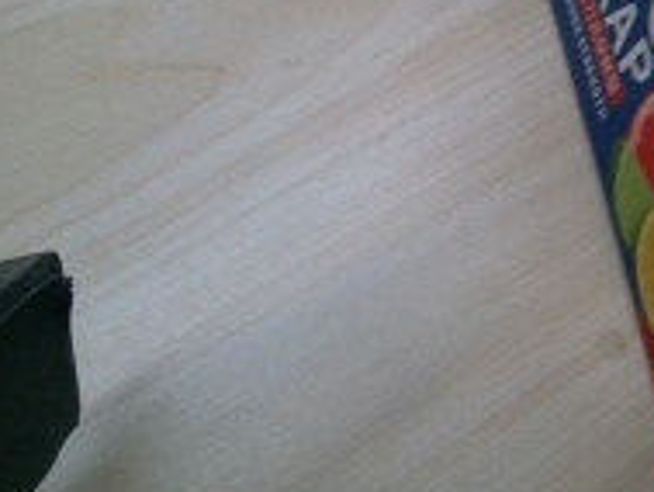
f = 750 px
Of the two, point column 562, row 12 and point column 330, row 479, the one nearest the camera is point column 330, row 479.
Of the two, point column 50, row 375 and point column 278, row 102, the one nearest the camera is point column 50, row 375.
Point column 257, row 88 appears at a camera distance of 150 mm.
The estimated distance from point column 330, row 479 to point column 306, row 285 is 34 mm.
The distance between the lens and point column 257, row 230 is 140 mm.
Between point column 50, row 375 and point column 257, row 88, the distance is 80 mm.
